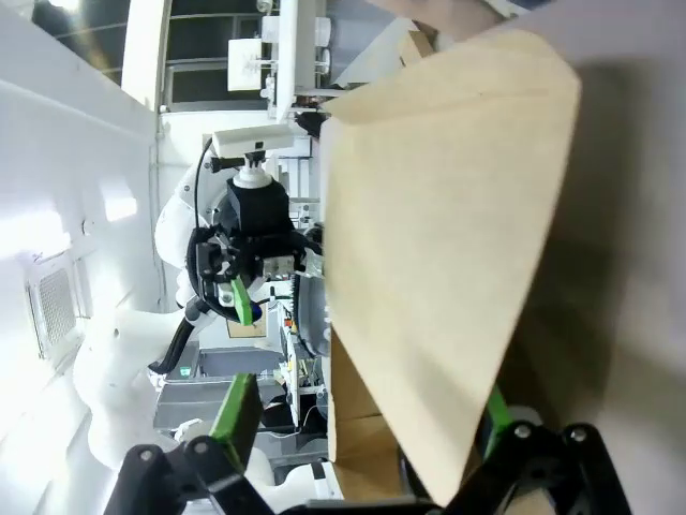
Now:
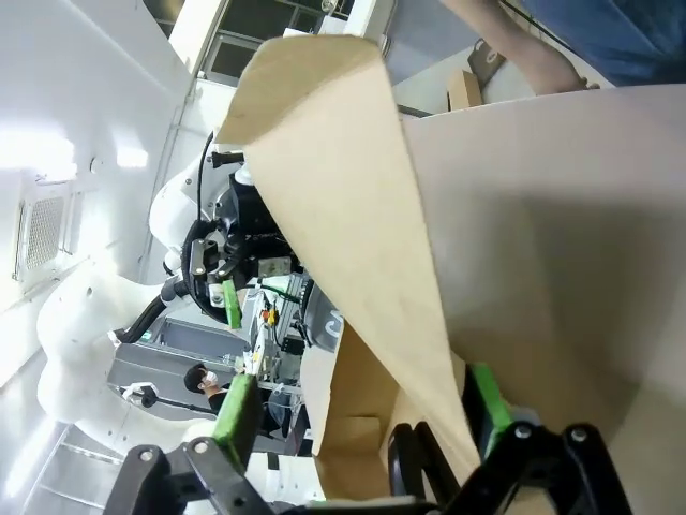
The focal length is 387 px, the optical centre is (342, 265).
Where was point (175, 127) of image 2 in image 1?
[154, 166]
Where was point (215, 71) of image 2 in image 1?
[177, 101]
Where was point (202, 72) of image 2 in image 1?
[163, 106]
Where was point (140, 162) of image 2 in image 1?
[131, 211]
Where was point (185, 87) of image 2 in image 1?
[152, 125]
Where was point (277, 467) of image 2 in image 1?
[323, 475]
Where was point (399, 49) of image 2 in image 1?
[345, 26]
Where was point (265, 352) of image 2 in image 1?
[297, 357]
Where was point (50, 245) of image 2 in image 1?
[66, 315]
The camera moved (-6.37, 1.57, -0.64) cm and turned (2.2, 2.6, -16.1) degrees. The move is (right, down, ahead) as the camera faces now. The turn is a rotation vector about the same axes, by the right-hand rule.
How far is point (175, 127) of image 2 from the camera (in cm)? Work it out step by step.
Match in image 1: (154, 166)
Lens distortion: too large to triangulate
Depth ~ 520.5 cm
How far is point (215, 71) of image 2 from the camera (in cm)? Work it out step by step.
Match in image 1: (177, 101)
Lens distortion: too large to triangulate
Depth ~ 523.3 cm
